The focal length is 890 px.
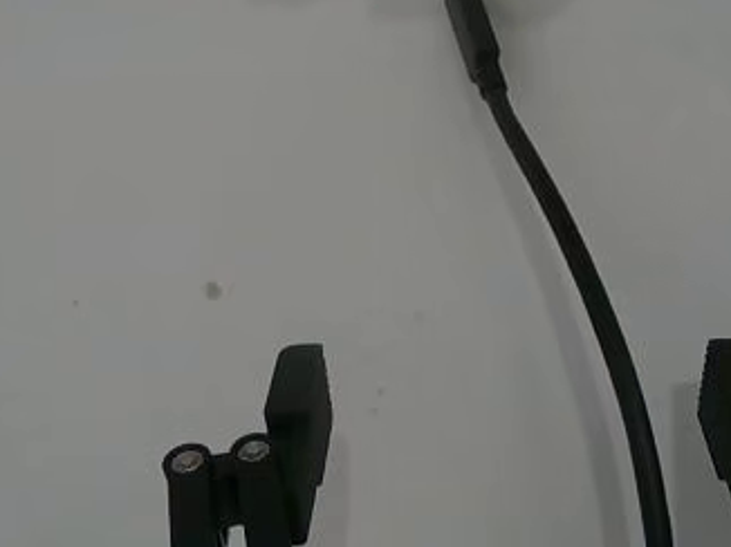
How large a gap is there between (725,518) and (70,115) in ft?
0.818

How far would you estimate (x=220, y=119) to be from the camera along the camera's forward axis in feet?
0.933

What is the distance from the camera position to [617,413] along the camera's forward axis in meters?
0.202

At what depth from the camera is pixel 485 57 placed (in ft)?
0.761

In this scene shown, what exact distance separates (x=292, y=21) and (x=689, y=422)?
0.566ft

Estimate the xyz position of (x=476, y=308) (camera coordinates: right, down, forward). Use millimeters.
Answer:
(29, 9, 227)

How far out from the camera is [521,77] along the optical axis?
0.766 feet

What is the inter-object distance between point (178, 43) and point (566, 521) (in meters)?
0.199

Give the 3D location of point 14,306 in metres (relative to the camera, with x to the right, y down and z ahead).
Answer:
(-0.116, 0.011, 0.312)

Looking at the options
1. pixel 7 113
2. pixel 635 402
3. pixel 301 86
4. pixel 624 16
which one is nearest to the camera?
pixel 635 402

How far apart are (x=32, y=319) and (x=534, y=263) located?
0.570 ft

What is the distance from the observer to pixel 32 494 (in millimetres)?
286

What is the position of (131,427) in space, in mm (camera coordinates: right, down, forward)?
(-68, 45, 271)

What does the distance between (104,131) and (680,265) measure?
7.83 inches

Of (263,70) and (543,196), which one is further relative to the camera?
(263,70)

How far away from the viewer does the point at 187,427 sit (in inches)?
10.24

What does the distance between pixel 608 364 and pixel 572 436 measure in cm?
2.1

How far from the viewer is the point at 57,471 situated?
28.3cm

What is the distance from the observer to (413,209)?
243 millimetres

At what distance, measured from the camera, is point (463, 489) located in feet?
0.700

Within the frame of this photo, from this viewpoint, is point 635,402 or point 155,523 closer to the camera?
point 635,402

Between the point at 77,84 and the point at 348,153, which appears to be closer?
the point at 348,153

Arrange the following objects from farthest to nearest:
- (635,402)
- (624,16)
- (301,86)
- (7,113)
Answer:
(7,113), (301,86), (624,16), (635,402)
